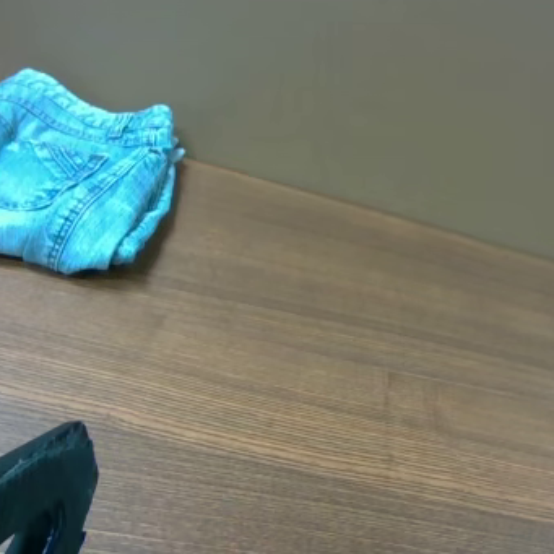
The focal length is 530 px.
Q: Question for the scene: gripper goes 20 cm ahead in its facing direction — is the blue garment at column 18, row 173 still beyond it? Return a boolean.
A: True
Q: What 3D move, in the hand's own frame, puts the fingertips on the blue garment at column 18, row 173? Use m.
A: 0.269 m left, then 0.048 m down, then 0.337 m forward
